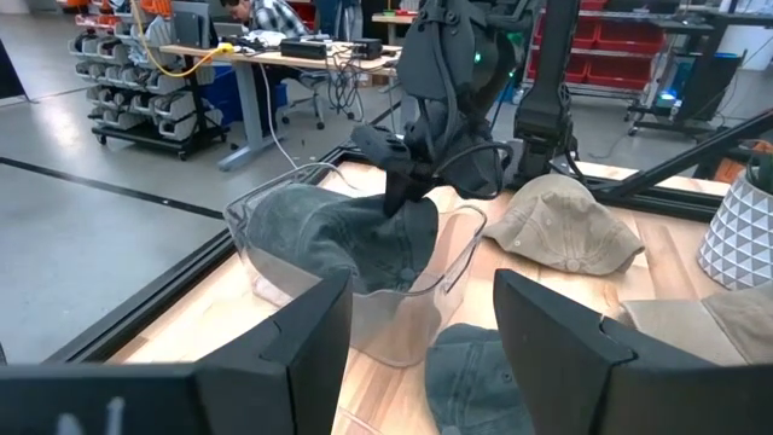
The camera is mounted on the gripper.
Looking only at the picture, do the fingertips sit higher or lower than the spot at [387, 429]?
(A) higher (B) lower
A
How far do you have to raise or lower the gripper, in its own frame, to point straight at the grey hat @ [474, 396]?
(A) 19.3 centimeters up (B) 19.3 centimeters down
B
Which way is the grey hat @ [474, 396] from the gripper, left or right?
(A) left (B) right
B
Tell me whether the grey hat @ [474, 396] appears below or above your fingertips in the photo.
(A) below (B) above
A
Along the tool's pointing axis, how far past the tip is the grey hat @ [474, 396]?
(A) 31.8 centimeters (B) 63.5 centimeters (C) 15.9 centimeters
C
